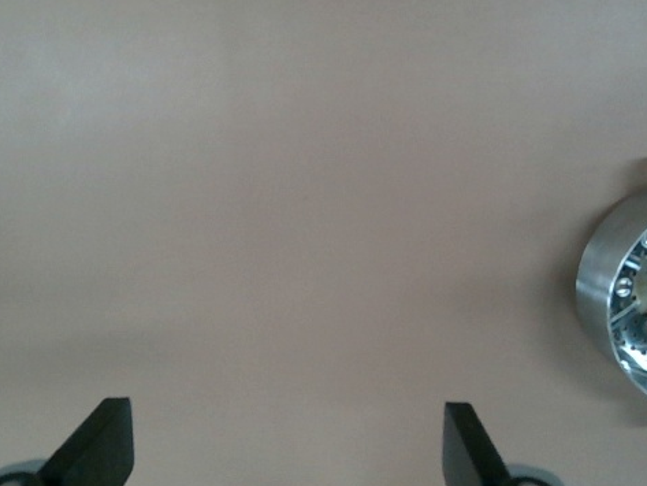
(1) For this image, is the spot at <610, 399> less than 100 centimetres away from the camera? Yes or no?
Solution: Yes
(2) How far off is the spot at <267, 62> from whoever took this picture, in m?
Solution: 0.551 metres
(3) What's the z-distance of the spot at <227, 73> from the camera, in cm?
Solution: 55.6 centimetres
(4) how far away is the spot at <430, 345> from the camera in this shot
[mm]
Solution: 623 millimetres
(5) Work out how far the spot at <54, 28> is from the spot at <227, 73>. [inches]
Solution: 7.5 inches
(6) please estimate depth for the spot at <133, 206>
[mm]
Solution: 595 millimetres
